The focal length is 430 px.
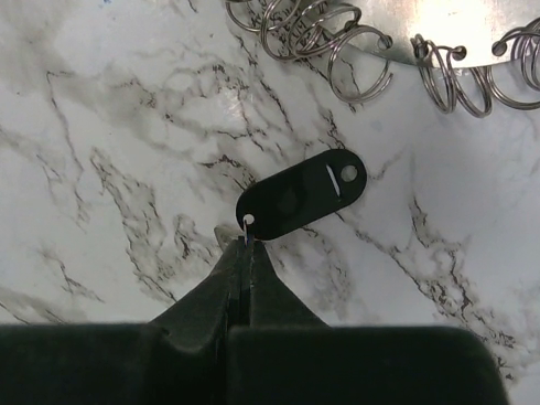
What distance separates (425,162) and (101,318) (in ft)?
0.523

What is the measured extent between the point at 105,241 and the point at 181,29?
0.309 feet

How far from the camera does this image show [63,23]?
0.474 feet

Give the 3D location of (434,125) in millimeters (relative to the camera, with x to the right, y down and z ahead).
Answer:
(55, -26, 145)

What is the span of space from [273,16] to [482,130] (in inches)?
3.09

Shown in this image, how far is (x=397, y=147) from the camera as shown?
0.150m

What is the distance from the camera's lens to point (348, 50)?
0.137 m

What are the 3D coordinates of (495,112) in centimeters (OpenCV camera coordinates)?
(7.4, -3.0, 14.1)

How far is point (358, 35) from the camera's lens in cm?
13.4

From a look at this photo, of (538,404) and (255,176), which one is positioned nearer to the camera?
(255,176)

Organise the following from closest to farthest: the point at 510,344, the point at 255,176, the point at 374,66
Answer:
the point at 374,66 → the point at 255,176 → the point at 510,344

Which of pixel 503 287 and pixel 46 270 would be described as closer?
pixel 503 287

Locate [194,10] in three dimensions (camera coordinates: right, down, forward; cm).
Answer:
(-2.4, -6.2, 13.8)

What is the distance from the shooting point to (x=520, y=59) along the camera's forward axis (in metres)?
0.132

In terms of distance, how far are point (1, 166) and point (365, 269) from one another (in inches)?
6.02

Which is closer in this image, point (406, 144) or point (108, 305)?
point (406, 144)

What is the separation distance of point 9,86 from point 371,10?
132 millimetres

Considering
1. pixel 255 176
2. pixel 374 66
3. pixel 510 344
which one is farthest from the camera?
pixel 510 344

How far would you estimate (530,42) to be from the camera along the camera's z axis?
12.8 centimetres

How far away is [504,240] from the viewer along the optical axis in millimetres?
161

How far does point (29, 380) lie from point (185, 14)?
0.130 metres

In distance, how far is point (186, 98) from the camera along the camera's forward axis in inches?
5.96

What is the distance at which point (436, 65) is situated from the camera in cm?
13.5
